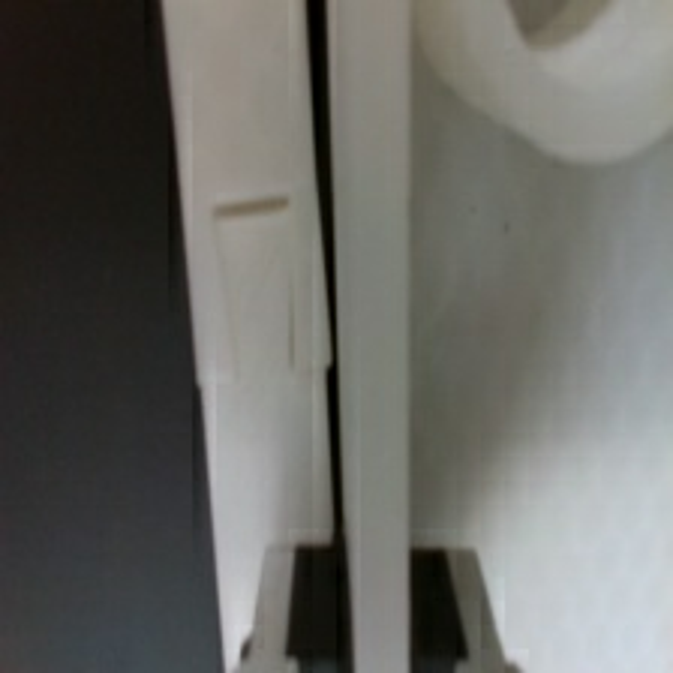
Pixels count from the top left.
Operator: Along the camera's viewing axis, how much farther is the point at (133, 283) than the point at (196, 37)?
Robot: 0.031 m
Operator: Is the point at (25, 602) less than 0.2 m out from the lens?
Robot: yep
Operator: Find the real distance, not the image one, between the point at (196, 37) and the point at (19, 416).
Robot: 0.070 m
